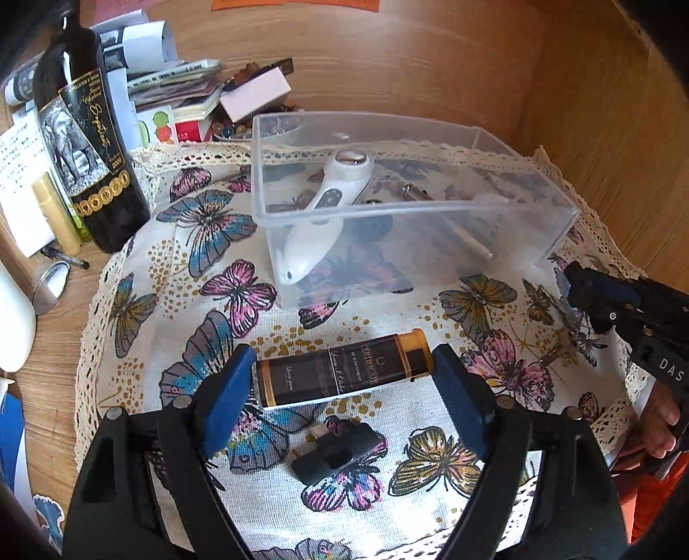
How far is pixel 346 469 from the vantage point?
104 millimetres

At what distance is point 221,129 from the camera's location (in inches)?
8.93

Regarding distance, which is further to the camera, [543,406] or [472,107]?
[472,107]

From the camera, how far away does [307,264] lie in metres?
0.129

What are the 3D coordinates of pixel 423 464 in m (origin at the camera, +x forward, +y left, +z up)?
(0.105, -0.039, -0.094)

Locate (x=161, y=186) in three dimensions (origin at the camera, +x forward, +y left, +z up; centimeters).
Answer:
(20.9, 18.5, 9.3)

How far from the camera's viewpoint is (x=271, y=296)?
161 mm

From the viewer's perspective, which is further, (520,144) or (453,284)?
(520,144)

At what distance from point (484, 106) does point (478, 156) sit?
0.179 meters

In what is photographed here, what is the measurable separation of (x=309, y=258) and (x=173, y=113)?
20.4cm

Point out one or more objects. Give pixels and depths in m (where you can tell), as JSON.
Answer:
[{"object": "spoon", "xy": [52, 283]}, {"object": "orange cap", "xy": [417, 350], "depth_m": 0.111}, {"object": "small black USB adapter", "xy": [338, 452], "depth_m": 0.105}, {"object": "dark wine bottle", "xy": [82, 138]}, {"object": "clear plastic box", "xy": [412, 207]}, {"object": "yellow tube", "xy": [55, 216]}]

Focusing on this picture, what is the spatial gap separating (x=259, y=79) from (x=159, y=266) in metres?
0.206

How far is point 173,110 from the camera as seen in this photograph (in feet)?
0.548

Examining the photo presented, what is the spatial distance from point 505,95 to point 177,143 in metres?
0.500

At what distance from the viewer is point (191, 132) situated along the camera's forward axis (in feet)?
0.636

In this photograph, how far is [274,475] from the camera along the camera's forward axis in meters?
0.096

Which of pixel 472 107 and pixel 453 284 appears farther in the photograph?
pixel 472 107

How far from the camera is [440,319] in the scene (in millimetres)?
162
